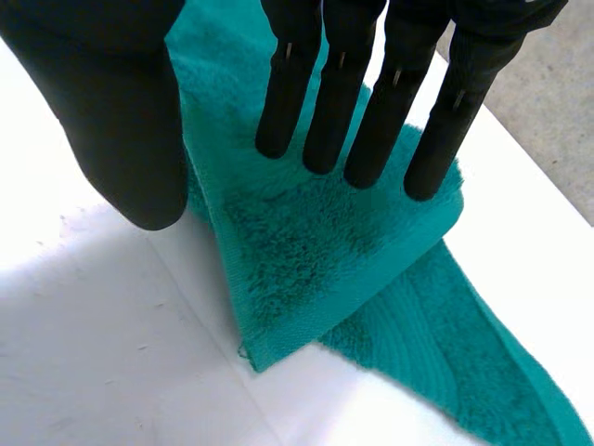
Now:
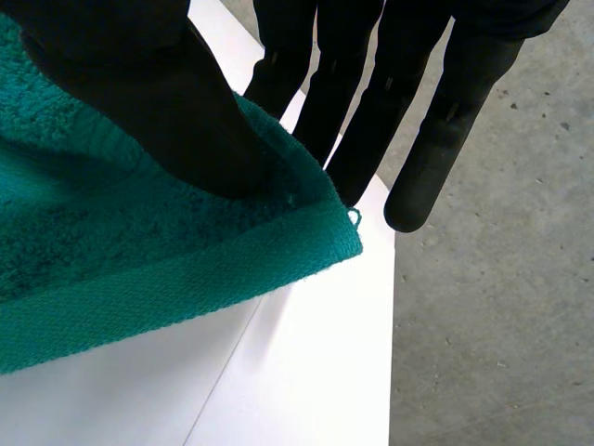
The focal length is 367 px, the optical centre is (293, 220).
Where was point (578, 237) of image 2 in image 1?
out of view
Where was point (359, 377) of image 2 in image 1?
out of view
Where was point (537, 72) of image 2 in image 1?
out of view
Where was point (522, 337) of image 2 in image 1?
out of view
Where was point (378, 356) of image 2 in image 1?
out of view
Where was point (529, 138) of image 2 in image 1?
out of view
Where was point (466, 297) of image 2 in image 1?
out of view
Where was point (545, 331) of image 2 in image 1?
out of view
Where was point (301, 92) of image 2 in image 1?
[553, 185]
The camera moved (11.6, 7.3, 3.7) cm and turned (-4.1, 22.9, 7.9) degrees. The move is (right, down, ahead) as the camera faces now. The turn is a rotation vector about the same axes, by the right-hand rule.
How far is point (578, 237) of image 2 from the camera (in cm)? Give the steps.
In image 1: out of view, so can't triangulate
Depth by eye ≈ 56.1 cm
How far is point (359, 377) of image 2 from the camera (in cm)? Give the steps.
In image 1: out of view, so can't triangulate
Depth by eye ≈ 25.7 cm
